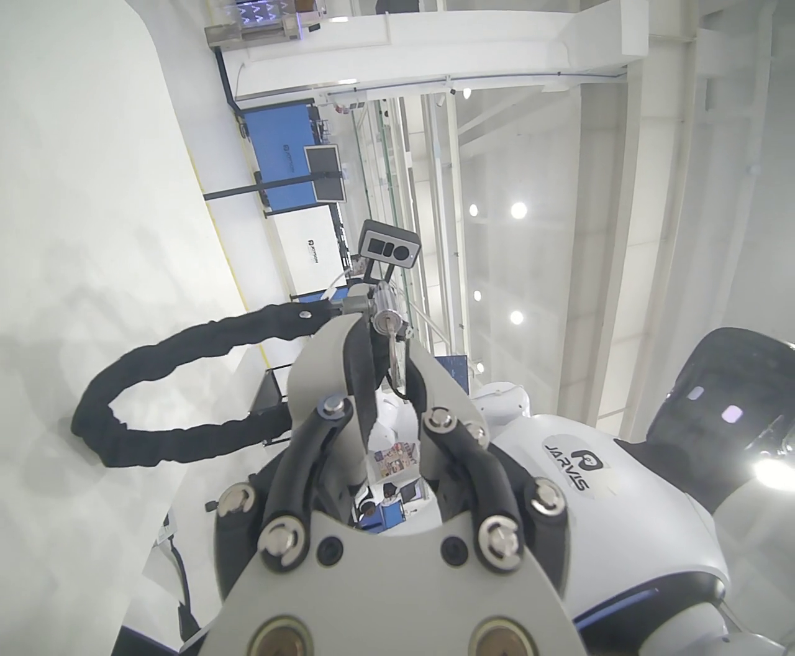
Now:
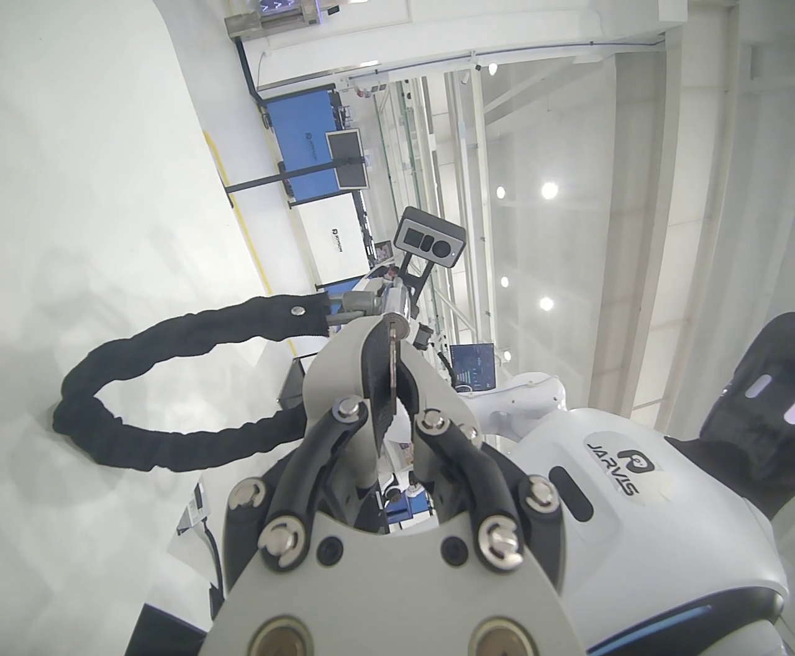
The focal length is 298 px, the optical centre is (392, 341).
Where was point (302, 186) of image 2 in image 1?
[279, 197]
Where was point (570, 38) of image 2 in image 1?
[539, 68]
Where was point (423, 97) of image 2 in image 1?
[400, 116]
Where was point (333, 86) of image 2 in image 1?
[312, 100]
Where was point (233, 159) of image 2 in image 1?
[209, 167]
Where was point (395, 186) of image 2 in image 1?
[372, 200]
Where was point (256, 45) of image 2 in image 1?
[235, 56]
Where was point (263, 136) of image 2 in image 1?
[240, 145]
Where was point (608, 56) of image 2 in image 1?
[574, 86]
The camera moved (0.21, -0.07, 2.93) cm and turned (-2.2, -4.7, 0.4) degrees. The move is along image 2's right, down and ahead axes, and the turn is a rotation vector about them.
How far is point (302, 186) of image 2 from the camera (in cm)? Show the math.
Same point in image 1: (279, 197)
Lens distortion: small
Corrected for the turn = (279, 197) rotated by (2.2, 4.7, -0.4) degrees = (303, 188)
Shift in y = 188 − 186 = 2 px, too small to triangulate
Depth by eye ≈ 351.1 cm
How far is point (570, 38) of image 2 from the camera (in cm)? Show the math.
Same point in image 1: (539, 68)
Lens distortion: too large to triangulate
Depth by eye ≈ 288.7 cm
